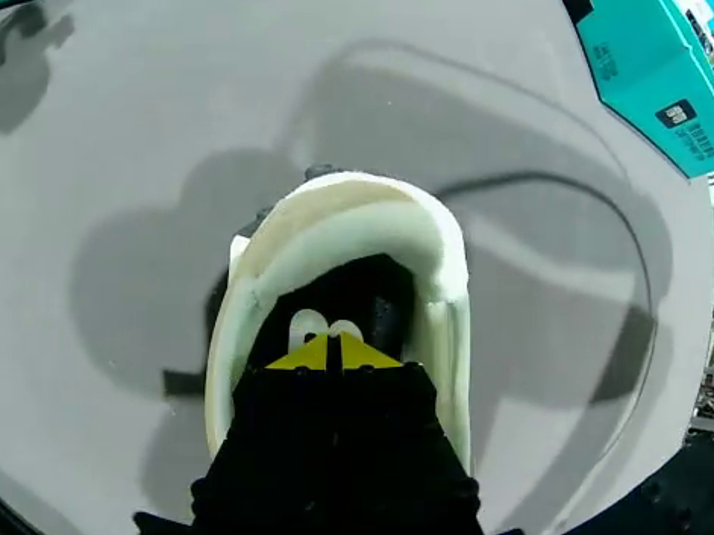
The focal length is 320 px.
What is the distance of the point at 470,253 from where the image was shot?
0.637 ft

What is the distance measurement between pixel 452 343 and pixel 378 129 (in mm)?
140

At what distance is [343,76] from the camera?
7.01 inches

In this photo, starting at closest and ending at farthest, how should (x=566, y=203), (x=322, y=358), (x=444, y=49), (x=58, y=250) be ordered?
1. (x=322, y=358)
2. (x=58, y=250)
3. (x=444, y=49)
4. (x=566, y=203)

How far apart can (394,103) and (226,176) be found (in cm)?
11.4

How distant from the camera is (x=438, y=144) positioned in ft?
0.629

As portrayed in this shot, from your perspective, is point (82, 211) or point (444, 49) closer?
point (82, 211)

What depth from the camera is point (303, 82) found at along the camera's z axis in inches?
6.77

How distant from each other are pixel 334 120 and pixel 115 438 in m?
0.244

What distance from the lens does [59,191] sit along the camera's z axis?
133 mm

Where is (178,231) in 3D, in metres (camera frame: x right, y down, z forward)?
(-0.096, -0.017, 0.154)

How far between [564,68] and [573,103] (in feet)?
0.147

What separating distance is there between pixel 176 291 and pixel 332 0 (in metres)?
0.229

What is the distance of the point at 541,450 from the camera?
8.35 inches

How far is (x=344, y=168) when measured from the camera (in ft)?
0.579

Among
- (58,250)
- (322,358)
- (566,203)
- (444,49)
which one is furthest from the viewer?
(566,203)

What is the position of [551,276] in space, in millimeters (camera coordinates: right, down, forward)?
(146, 12, 212)

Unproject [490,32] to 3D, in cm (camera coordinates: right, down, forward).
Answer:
(12.5, -20.2, 21.2)

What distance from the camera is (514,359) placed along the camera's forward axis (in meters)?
0.202

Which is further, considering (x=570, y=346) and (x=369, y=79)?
(x=570, y=346)

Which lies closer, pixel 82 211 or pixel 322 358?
pixel 322 358

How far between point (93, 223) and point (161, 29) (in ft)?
0.474

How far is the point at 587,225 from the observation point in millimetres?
226
